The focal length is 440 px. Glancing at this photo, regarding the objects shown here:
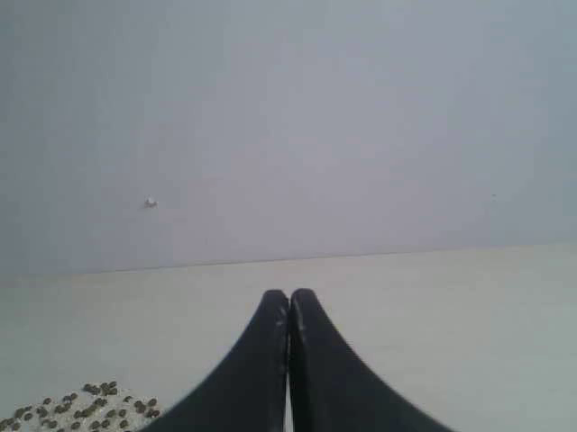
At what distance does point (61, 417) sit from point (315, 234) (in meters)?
0.414

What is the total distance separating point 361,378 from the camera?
0.256ft

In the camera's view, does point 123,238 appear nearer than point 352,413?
No

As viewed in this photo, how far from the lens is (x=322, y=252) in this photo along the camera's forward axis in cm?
72.7

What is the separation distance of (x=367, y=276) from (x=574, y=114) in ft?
1.113

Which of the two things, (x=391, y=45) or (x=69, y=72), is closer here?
(x=391, y=45)

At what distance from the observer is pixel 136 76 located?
2.253 feet

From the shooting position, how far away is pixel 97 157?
2.506ft

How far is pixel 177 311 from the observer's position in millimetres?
643

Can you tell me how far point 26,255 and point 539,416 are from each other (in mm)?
905

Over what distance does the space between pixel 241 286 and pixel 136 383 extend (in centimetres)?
21.3

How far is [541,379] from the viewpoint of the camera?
16.08 inches

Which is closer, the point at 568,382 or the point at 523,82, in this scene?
the point at 568,382

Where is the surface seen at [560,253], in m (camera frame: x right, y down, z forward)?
(0.372, 0.073, 0.610)

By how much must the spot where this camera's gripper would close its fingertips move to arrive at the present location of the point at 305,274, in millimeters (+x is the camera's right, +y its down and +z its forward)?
(29, 82, 562)

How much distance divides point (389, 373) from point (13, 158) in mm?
745

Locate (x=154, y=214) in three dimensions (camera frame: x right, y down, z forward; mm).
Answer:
(-231, 26, 779)

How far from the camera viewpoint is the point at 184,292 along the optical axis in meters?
0.693

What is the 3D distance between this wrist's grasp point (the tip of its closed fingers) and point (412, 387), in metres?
0.360

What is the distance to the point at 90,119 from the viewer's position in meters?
0.736

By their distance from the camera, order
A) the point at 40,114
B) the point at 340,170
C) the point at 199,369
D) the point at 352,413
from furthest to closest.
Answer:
the point at 40,114 > the point at 340,170 > the point at 199,369 > the point at 352,413

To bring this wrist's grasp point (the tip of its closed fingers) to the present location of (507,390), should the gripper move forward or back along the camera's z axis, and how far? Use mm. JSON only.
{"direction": "forward", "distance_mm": 284}

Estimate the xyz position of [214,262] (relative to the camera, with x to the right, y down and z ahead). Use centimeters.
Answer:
(-12.9, 11.1, 78.6)

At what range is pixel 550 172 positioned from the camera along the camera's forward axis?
601 mm

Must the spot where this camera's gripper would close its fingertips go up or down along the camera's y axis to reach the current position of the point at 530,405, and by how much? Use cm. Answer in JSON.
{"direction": "down", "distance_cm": 14.5}

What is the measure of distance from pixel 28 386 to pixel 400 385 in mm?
435

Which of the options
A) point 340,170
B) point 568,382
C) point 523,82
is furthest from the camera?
point 340,170
